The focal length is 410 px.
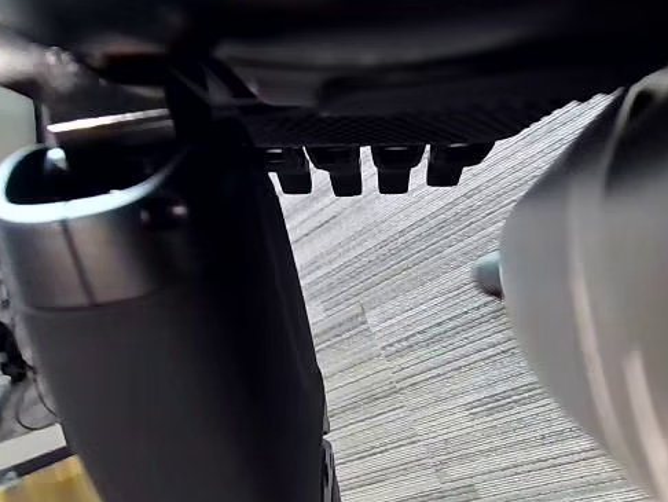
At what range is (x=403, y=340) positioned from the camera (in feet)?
2.047

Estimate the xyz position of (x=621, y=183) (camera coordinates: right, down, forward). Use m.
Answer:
(0.048, -0.011, 0.066)

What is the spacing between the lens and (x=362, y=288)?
0.656m

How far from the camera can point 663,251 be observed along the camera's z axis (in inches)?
2.75

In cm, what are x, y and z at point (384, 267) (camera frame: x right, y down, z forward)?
(8.0, 2.5, 63.7)

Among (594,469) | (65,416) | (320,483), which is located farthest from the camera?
(594,469)

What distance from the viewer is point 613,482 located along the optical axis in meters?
0.494

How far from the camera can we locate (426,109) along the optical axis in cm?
6.1

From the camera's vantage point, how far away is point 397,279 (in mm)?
625

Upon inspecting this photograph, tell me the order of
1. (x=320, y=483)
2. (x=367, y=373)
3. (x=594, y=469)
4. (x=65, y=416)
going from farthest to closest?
(x=367, y=373)
(x=594, y=469)
(x=320, y=483)
(x=65, y=416)

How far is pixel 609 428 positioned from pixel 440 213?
1.682 ft

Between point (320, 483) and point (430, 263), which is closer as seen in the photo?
point (320, 483)

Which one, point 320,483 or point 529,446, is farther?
point 529,446

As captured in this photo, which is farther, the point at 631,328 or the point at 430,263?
the point at 430,263

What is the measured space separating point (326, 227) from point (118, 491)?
63.4cm

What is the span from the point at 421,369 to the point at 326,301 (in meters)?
0.187

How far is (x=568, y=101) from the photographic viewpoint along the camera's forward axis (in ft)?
0.197

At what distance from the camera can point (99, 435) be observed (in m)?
0.052

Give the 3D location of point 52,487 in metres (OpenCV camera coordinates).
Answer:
(-0.486, 0.410, 0.731)

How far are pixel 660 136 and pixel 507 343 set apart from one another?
21.53 inches

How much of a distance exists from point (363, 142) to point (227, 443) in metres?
0.056

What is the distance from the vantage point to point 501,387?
554mm

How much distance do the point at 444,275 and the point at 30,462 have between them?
2.399ft
